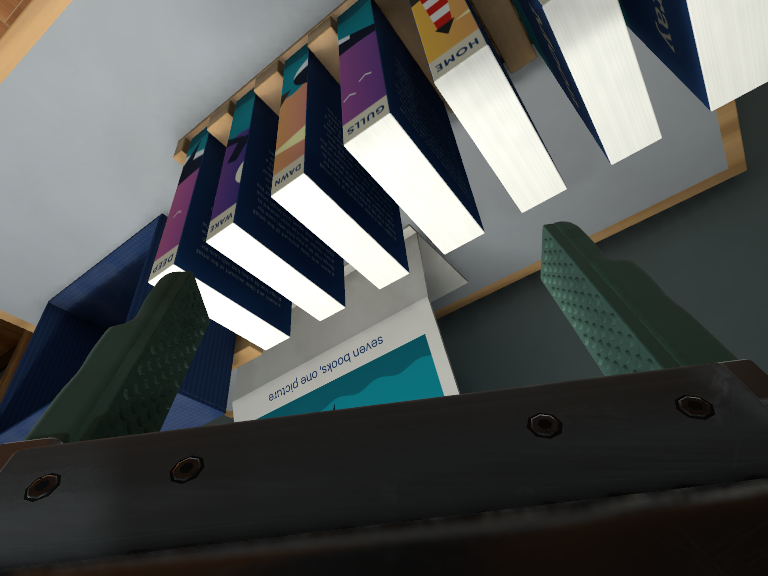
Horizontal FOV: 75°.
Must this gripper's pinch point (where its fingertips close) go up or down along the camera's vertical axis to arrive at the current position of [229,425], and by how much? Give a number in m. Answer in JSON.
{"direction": "down", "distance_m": 0.026}

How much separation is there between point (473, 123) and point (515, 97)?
0.025 metres

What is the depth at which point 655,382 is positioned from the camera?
74 mm

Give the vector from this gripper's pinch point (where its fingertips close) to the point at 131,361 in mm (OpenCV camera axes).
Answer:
(-55, 22, -45)

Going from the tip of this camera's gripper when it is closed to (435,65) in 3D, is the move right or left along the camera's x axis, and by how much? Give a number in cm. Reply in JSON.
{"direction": "right", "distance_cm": 3.1}

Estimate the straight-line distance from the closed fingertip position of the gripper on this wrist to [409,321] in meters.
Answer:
0.354

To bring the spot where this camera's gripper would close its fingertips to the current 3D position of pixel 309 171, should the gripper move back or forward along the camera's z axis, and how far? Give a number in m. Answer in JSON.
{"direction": "forward", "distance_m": 0.131}

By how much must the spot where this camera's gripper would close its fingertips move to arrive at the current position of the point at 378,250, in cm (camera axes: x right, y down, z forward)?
(0.1, -2.1, 17.5)

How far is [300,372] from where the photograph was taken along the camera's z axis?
0.582 meters

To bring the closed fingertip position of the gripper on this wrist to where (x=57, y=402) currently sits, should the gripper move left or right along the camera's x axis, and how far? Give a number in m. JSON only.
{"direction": "left", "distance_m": 0.066}

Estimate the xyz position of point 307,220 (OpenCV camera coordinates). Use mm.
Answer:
(-48, -42, 314)

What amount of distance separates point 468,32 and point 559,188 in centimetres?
10.9

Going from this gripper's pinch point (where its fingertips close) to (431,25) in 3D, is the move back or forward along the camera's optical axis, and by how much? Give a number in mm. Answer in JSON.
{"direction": "forward", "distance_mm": 124}

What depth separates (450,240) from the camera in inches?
13.28

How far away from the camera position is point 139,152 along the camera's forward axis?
0.474 metres

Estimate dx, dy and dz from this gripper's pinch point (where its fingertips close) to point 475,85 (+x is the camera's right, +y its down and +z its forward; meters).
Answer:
(0.051, -0.099, 0.092)

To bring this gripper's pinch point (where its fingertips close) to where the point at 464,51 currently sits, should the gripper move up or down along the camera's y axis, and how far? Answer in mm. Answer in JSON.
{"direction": "up", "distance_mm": 114}

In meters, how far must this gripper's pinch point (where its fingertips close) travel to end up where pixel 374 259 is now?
0.182

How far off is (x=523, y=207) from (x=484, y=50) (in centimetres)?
10.8

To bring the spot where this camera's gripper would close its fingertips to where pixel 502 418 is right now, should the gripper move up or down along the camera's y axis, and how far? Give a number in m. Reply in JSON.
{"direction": "down", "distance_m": 0.023}
